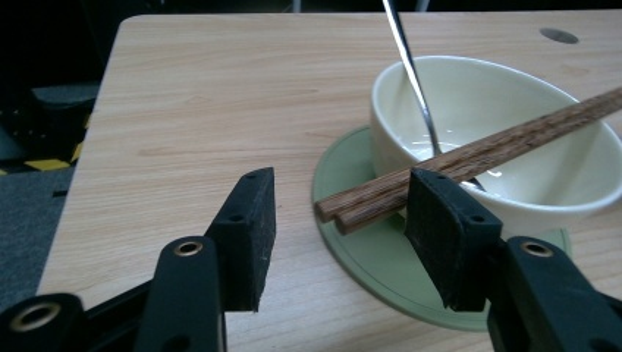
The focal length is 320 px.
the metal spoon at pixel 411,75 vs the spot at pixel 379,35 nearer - the metal spoon at pixel 411,75
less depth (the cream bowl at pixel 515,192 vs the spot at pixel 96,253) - the spot at pixel 96,253
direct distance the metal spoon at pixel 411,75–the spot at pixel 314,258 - 119 millimetres
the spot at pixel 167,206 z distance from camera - 188 millimetres
